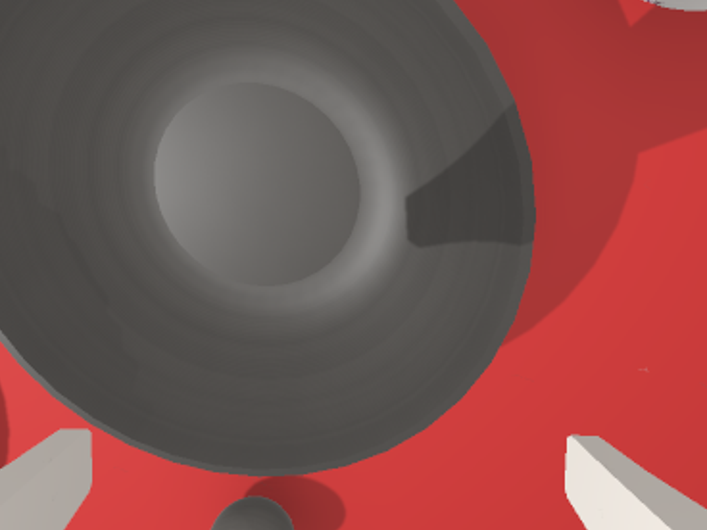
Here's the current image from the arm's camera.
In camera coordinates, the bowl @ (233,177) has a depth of 18.9 centimeters.
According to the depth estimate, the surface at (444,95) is 14.9 centimeters from the camera.
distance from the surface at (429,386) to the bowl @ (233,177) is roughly 9.5 centimeters
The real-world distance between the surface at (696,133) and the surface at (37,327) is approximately 22.1 centimeters.
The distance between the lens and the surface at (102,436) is 25.1 centimeters.
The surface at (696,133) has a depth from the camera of 17.1 centimeters.
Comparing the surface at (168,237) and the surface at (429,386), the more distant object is the surface at (168,237).
